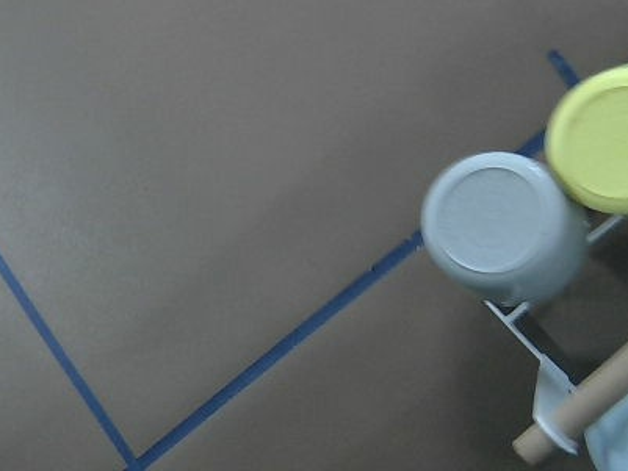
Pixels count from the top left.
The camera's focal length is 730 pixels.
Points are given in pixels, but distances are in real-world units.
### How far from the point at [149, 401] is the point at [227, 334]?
Looks like 9 centimeters.

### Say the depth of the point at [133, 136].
Close to 55 centimeters.

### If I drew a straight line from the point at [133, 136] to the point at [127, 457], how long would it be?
That's roughly 26 centimeters.

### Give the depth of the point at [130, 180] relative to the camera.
Estimated at 55 centimeters.

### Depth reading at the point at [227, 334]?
Its depth is about 53 centimeters.

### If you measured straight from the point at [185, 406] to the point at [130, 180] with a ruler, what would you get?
Close to 18 centimeters.

